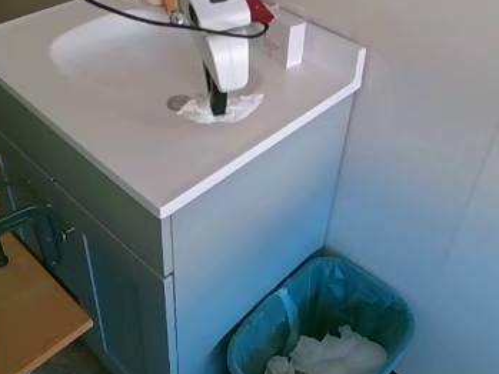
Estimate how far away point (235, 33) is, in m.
0.669
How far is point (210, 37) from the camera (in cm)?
66.3
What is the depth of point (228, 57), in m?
0.670
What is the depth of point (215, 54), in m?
0.665
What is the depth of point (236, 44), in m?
0.668
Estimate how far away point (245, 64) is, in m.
0.681
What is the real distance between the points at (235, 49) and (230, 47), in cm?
0.6
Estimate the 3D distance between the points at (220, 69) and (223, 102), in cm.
13.2
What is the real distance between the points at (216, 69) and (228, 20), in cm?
6.0
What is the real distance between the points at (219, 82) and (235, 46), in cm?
4.8
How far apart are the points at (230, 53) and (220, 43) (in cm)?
1.7
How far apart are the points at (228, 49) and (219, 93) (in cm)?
13.0
